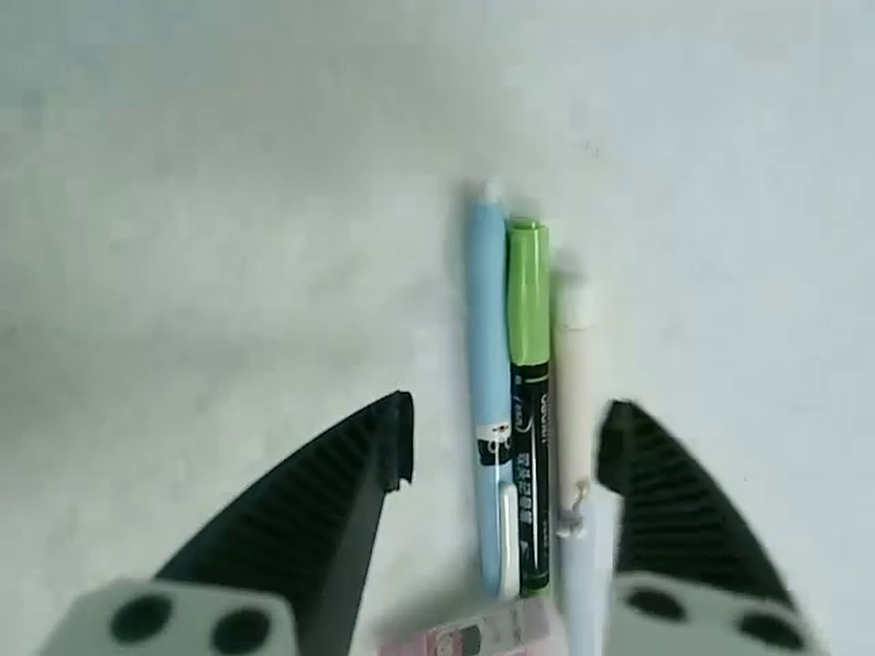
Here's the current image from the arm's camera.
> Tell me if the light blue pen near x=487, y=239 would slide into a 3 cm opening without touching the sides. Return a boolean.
true
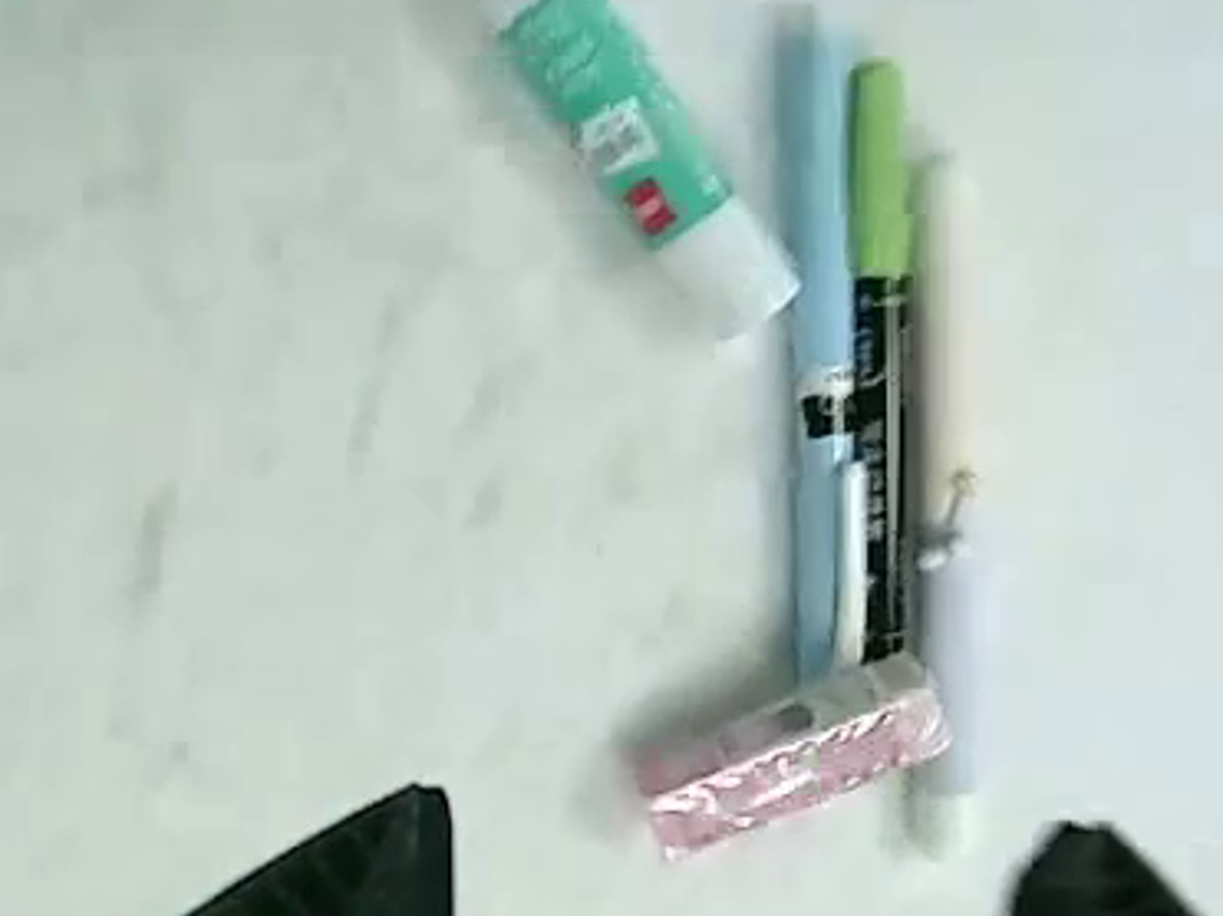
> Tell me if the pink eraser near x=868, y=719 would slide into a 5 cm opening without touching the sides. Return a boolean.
true
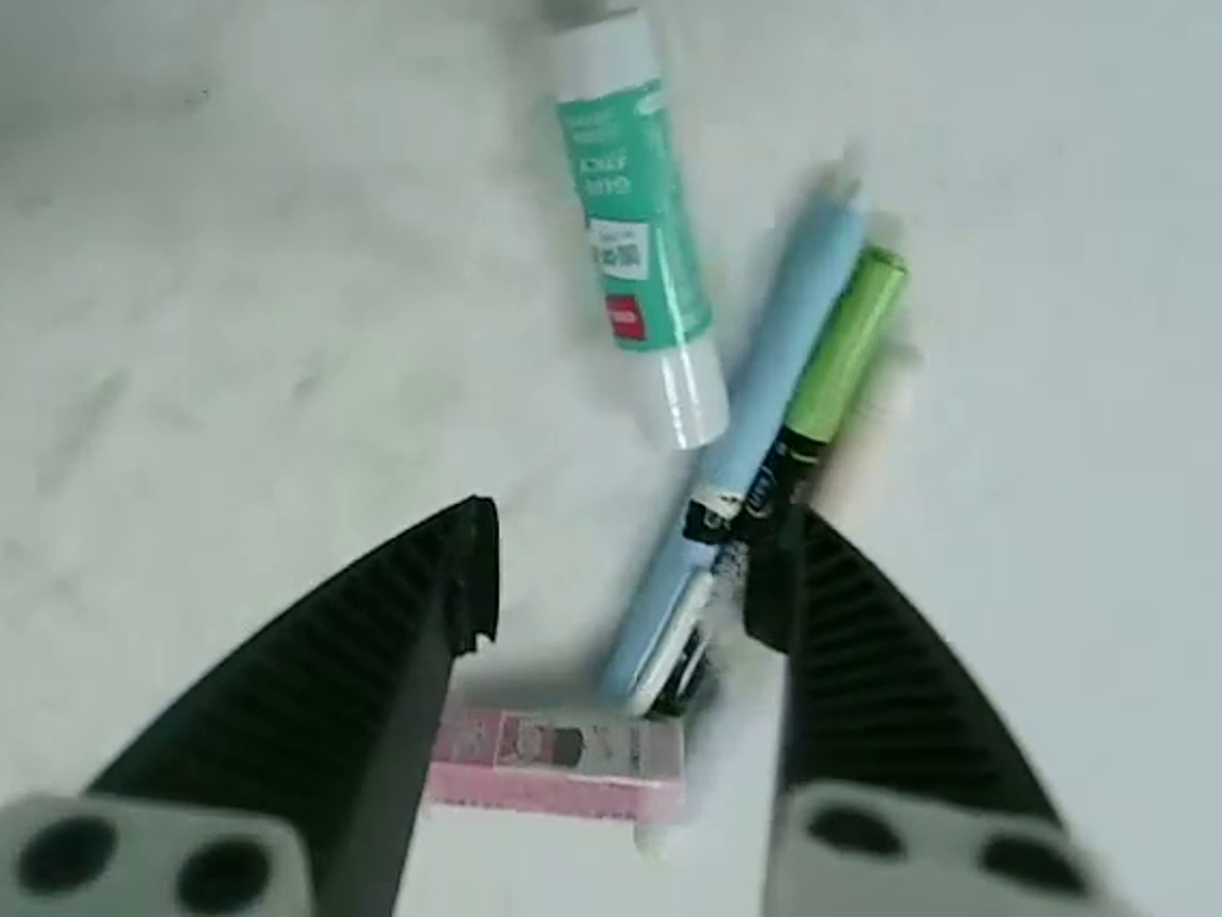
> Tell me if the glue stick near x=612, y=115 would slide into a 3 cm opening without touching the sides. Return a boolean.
true
